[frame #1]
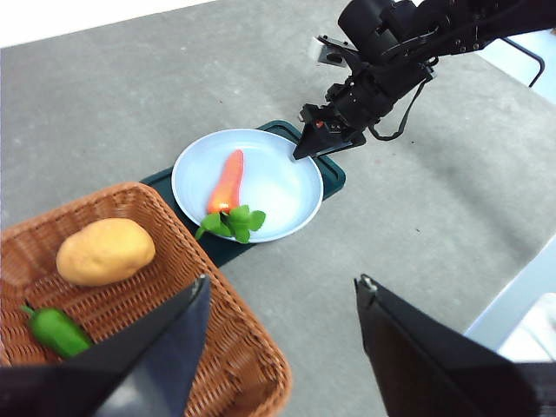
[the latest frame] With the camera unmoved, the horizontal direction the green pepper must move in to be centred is right.
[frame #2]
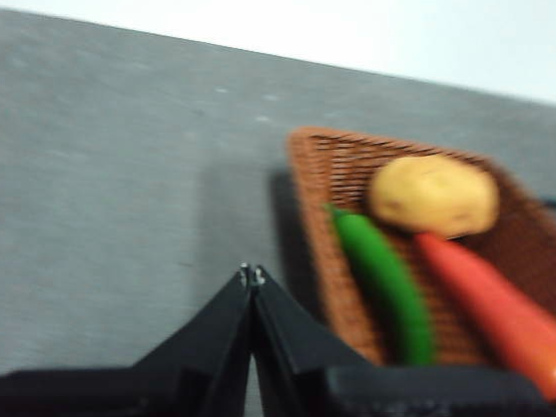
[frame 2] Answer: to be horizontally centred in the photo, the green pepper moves left.
